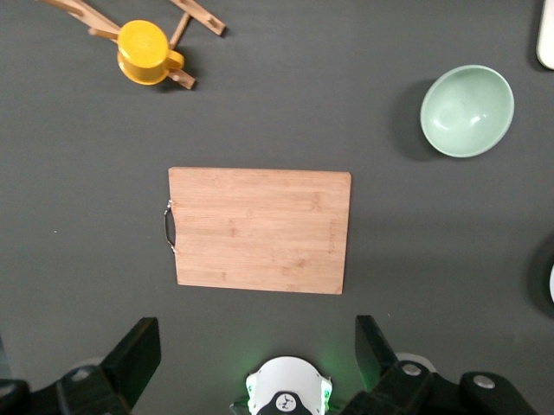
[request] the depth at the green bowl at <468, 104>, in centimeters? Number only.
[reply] 54.3
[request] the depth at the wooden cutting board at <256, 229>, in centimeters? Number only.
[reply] 63.5
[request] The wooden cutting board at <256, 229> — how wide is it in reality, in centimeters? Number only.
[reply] 32.8
